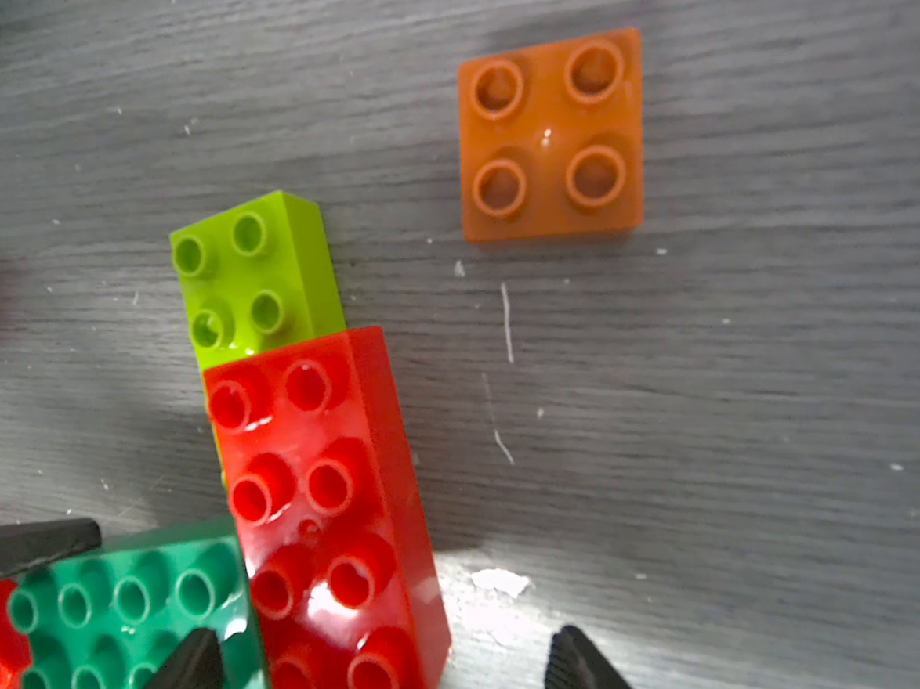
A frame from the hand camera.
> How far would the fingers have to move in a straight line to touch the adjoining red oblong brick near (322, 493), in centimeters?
2.9cm.
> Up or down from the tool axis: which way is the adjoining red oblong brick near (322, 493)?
Up.
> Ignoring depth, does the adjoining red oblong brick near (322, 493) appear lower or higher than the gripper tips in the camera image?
Higher.
